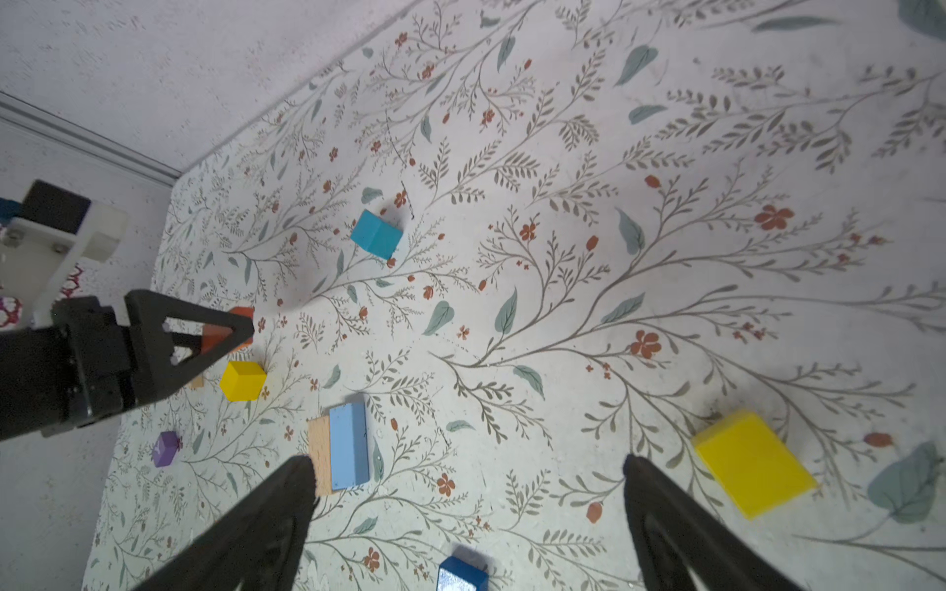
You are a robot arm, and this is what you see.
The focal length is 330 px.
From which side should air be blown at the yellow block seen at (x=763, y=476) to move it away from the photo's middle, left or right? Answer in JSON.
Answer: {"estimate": "left"}
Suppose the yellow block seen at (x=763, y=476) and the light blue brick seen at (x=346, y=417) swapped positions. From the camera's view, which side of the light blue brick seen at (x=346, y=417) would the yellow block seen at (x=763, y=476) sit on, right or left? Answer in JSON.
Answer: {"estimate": "left"}
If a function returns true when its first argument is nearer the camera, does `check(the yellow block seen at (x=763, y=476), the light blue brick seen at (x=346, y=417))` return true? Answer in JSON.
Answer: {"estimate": "yes"}
